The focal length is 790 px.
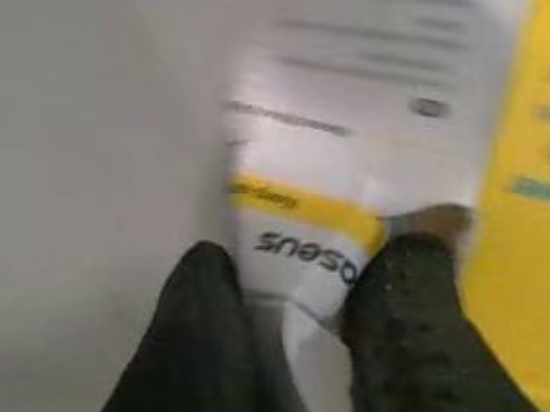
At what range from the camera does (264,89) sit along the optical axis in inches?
4.35

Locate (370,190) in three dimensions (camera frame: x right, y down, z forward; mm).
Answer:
(12, -2, 101)

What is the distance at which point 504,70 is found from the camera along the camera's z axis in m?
0.110

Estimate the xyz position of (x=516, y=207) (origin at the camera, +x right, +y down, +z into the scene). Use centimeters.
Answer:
(3.1, 0.0, 10.4)

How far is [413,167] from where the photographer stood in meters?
0.104

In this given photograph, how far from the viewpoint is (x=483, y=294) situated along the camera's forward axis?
100mm

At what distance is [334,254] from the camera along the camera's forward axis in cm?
9.6

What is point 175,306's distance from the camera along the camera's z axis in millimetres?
83

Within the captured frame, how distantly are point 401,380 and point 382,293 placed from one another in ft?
0.053

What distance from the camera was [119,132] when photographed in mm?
231

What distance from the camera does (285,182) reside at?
3.98 inches

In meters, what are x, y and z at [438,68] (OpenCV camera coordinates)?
(0.022, -0.019, 0.110)

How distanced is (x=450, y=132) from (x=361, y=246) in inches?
0.84

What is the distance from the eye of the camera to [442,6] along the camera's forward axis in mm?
113

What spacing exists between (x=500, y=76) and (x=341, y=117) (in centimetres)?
2.3
